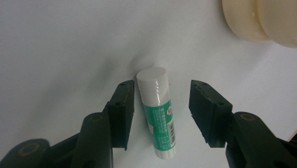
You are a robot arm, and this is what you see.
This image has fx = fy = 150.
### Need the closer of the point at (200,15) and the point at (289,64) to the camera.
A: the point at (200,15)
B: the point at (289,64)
A: the point at (200,15)

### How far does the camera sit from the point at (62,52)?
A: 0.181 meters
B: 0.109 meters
B: 0.109 meters

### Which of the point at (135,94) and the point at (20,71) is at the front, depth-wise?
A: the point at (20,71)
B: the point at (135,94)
A: the point at (20,71)

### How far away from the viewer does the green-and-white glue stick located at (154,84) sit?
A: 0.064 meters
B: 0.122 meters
B: 0.122 meters

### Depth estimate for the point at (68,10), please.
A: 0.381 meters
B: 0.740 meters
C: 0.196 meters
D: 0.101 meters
D: 0.101 meters

